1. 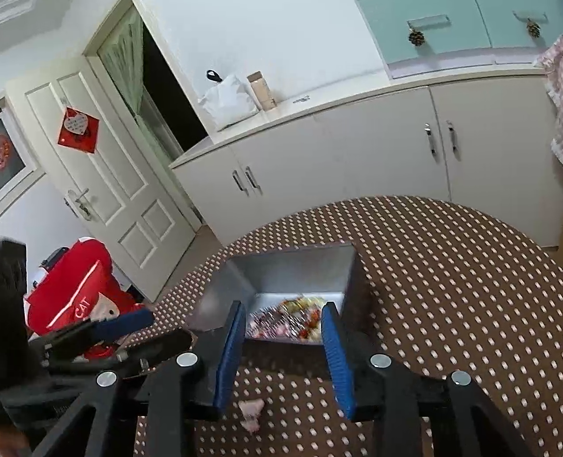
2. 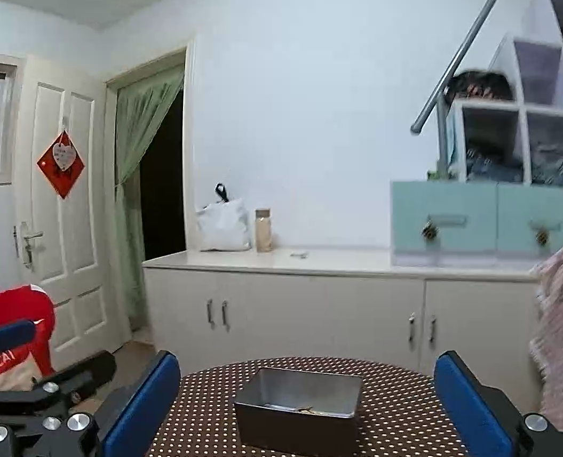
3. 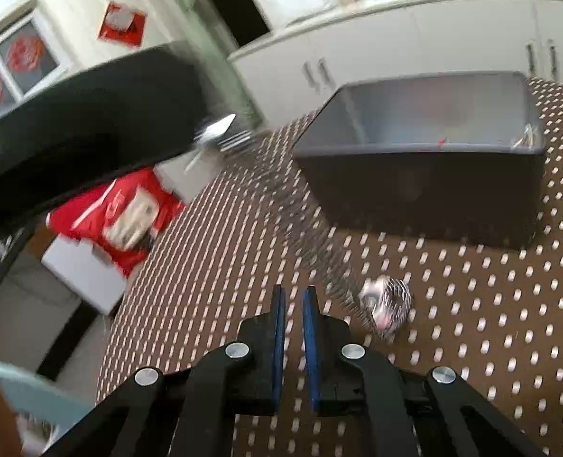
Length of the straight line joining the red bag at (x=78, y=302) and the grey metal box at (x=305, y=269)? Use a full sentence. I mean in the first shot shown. The segment joining the red bag at (x=78, y=302) and the grey metal box at (x=305, y=269) has a length of 95.6 cm.
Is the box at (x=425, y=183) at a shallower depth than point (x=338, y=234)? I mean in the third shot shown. yes
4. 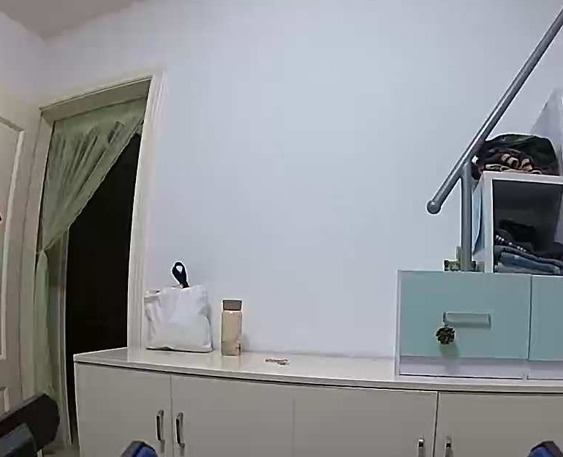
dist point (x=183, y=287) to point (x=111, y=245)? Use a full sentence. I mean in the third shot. Going straight from point (x=183, y=287) to point (x=111, y=245) covers 79.6 cm.
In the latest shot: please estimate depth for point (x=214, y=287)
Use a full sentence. The camera sees point (x=214, y=287) at a depth of 174.9 cm.
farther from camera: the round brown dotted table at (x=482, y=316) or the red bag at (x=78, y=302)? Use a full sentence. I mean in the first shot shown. Of the two, the round brown dotted table at (x=482, y=316) and the red bag at (x=78, y=302), the farther is the red bag.
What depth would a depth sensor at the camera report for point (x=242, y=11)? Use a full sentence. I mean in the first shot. The distance from the camera to point (x=242, y=11) is 101.9 cm.
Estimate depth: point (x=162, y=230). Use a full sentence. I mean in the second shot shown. In camera coordinates, point (x=162, y=230) has a depth of 243.7 cm.
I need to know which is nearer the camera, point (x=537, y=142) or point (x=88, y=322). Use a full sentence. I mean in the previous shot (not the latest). Between point (x=537, y=142) and point (x=88, y=322), the one more in the foreground is point (x=537, y=142).
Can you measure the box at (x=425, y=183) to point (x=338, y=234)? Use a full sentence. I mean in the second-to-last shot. Measured point to point, the box at (x=425, y=183) and point (x=338, y=234) are 8.2 cm apart.
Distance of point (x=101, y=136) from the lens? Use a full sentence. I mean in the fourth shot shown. The camera sees point (x=101, y=136) at a depth of 229.8 cm.
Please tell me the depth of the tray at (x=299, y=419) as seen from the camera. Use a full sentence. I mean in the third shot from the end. Judging by eye, the tray at (x=299, y=419) is 31.4 cm from the camera.
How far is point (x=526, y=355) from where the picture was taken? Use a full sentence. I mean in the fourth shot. Measured from the camera, point (x=526, y=355) is 106.1 cm away.
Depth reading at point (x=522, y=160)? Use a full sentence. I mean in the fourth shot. Point (x=522, y=160) lies at roughly 120.1 cm from the camera.
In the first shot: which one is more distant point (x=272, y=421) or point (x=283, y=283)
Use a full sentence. Of point (x=272, y=421) and point (x=283, y=283), the one sitting further away is point (x=283, y=283).
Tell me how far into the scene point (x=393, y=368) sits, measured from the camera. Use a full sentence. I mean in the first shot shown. The z-distance from the camera to point (x=393, y=368) is 6.9 cm.
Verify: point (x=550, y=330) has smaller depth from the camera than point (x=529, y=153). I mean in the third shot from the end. yes
